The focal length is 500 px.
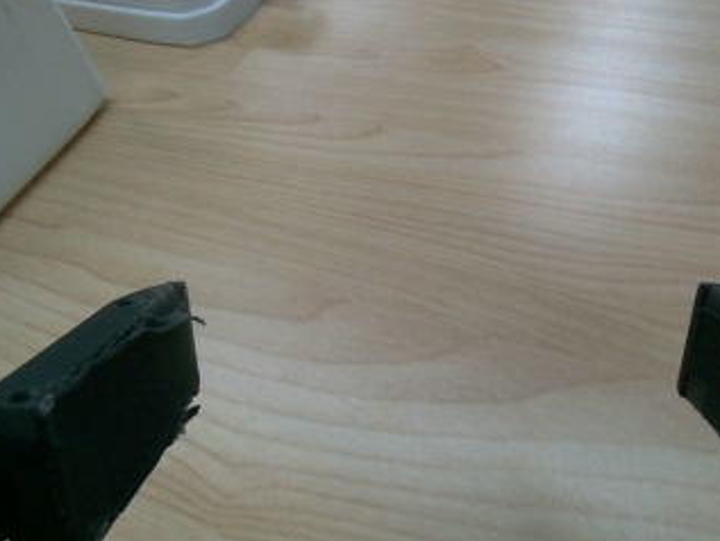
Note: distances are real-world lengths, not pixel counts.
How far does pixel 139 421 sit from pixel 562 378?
132 mm

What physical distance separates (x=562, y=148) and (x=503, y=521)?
15.8cm

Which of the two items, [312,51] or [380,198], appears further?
[312,51]

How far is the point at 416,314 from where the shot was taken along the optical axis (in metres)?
0.180

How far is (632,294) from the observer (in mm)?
173

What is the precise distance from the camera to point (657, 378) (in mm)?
155

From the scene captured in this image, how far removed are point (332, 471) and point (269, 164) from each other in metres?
0.141

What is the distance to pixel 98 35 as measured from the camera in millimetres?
315

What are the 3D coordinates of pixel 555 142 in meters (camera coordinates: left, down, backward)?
(-0.090, -0.059, -0.221)

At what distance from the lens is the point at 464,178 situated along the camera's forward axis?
0.702 feet

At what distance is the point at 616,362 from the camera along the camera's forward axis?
16.0 centimetres

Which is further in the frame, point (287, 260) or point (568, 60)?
point (568, 60)

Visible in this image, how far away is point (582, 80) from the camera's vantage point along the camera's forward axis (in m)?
0.242

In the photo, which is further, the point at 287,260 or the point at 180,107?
the point at 180,107

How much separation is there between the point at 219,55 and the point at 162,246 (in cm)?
13.6

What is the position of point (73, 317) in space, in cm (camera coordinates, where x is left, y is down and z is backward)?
(11.0, 1.8, -19.8)

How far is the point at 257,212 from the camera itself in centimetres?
21.7

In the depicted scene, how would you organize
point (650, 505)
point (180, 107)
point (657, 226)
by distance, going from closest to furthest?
point (650, 505) < point (657, 226) < point (180, 107)

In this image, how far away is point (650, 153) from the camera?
21.0 centimetres

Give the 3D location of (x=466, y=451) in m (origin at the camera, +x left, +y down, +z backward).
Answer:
(-0.033, 0.056, -0.151)

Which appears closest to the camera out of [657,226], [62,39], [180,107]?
[657,226]

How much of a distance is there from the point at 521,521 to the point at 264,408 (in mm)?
87

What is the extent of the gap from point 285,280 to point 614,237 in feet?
0.428
